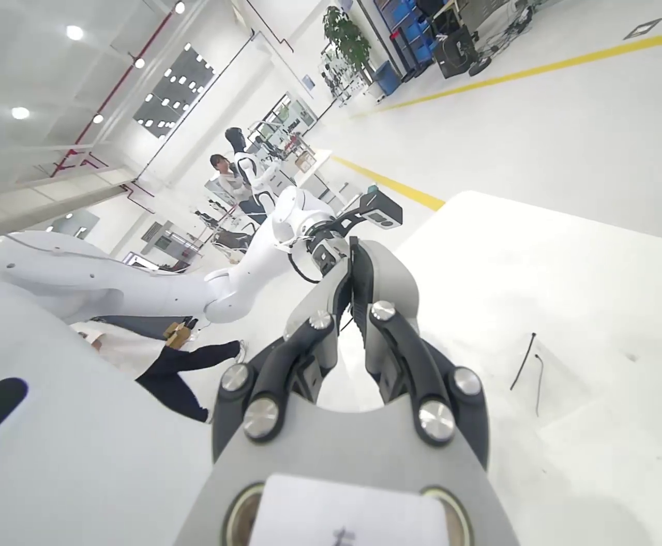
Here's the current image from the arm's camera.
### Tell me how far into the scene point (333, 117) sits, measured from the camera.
629.5 cm

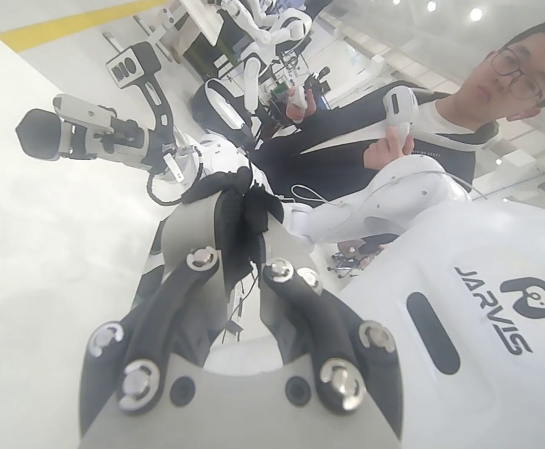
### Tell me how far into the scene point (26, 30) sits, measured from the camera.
125.6 cm

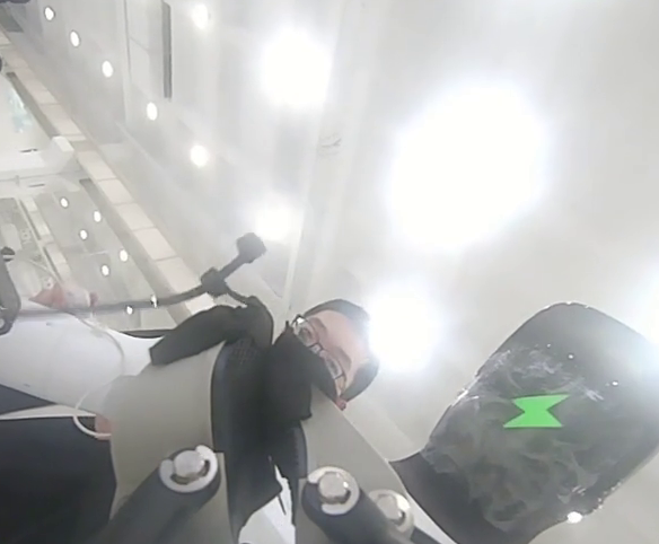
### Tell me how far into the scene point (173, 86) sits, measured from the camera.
605.6 cm

